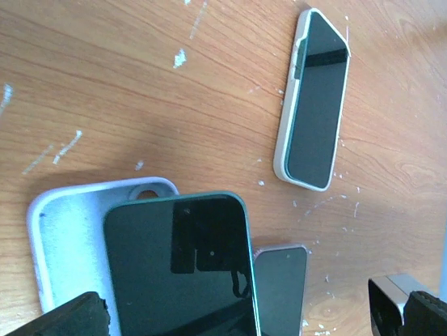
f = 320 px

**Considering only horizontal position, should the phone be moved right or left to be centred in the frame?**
Left.

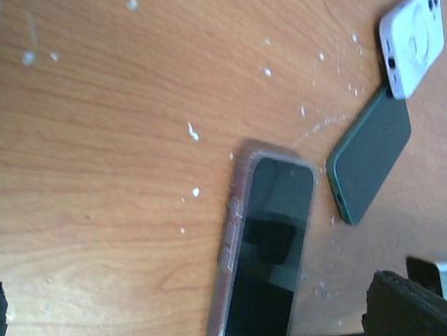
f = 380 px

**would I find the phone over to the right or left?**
Right.

